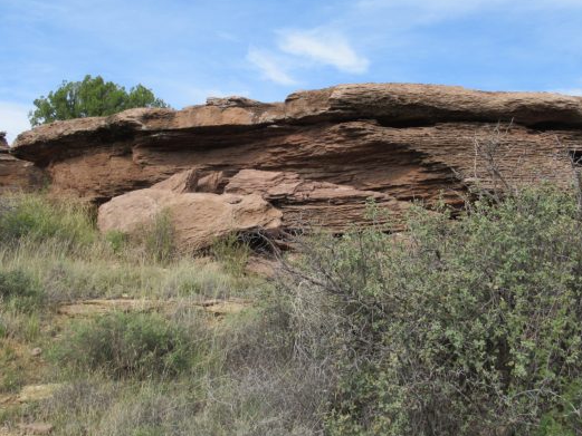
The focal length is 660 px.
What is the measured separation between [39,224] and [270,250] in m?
3.34

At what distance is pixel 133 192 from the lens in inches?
418

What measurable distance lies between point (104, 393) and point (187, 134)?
6366mm

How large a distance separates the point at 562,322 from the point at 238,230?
5.76m

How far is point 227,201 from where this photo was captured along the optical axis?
954 cm

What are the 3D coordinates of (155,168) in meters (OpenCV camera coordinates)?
(-2.26, -0.82, 11.04)

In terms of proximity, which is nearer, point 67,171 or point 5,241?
point 5,241

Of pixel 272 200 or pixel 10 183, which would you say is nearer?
pixel 272 200

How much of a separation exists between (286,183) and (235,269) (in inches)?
79.9

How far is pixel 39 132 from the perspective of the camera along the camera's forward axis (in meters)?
11.9

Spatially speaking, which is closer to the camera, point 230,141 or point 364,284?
point 364,284

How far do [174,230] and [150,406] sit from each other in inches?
189

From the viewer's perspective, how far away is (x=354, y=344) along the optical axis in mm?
4407

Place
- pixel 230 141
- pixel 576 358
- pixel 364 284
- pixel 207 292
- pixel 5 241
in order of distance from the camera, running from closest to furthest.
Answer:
pixel 576 358
pixel 364 284
pixel 207 292
pixel 5 241
pixel 230 141

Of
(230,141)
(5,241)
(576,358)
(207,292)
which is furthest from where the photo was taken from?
(230,141)

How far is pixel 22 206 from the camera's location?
33.5 feet

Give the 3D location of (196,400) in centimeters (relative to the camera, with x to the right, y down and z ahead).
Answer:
(-69, 133, 484)

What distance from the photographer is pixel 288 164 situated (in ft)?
33.3

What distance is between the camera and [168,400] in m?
4.77

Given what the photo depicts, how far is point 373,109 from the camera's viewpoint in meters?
9.50

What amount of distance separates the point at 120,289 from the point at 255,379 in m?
2.54

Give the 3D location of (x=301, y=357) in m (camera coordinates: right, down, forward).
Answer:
(0.07, 1.01, 4.82)

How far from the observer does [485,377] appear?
4.08 m
